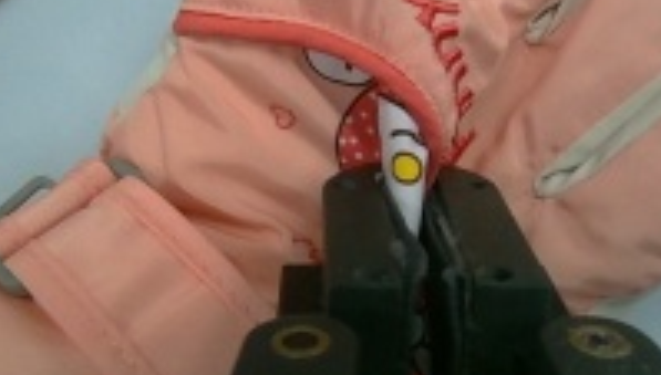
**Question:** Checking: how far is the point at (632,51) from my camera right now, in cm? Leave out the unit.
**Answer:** 9.6

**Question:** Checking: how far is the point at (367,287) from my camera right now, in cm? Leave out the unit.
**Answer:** 7.7

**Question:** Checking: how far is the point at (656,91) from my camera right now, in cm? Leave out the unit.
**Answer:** 9.5

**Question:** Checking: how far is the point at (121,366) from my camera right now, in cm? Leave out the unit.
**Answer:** 9.4

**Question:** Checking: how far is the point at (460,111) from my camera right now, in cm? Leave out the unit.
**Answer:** 10.9

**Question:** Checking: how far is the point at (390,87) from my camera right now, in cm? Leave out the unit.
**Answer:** 10.2

